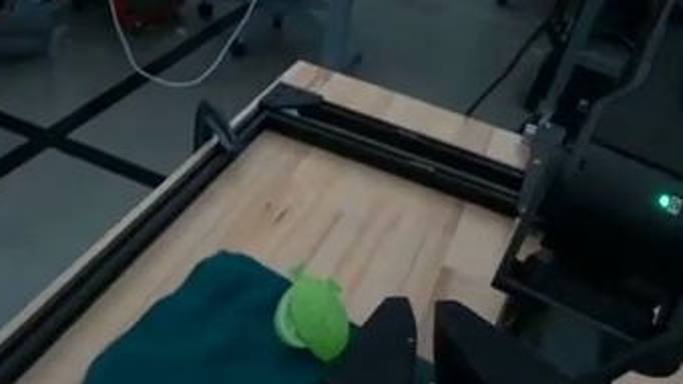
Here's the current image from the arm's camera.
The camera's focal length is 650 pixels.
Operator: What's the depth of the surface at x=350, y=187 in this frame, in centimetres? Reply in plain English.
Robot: The surface at x=350, y=187 is at a depth of 71.3 centimetres.
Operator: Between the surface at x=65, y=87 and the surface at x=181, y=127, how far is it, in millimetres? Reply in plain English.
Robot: The vector from the surface at x=181, y=127 to the surface at x=65, y=87 has a length of 465 millimetres.
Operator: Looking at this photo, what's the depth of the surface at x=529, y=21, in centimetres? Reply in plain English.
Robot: The surface at x=529, y=21 has a depth from the camera of 373.1 centimetres.
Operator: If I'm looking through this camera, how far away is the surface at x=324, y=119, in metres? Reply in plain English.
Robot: The range from the camera to the surface at x=324, y=119 is 0.796 metres.
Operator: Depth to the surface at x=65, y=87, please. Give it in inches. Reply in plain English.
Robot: The distance between the lens and the surface at x=65, y=87 is 93.0 inches.
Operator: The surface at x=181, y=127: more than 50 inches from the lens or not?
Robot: Yes
